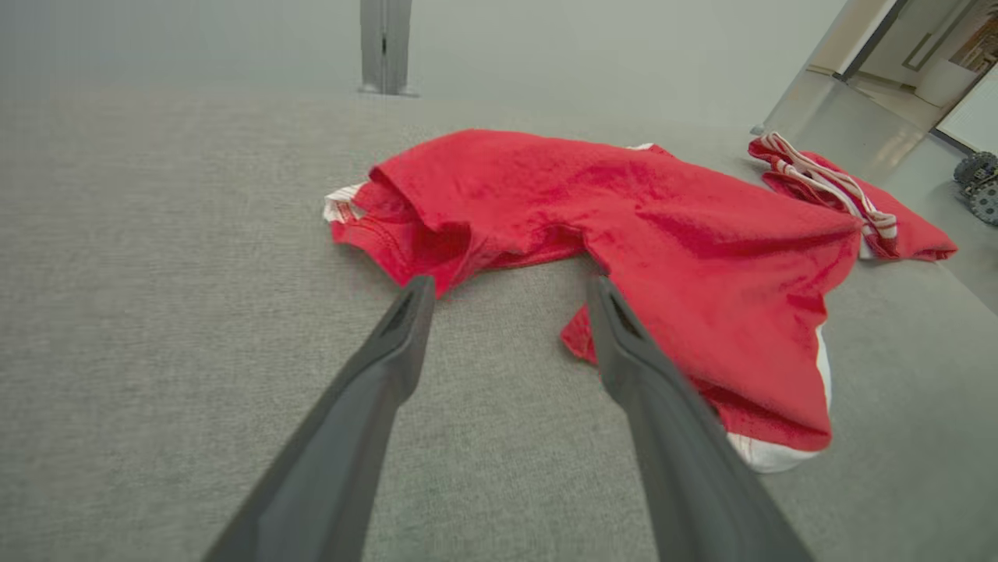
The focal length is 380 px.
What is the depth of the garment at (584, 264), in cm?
24.3
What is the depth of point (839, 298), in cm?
29.8
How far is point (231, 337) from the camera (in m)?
0.168
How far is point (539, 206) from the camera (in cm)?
24.4
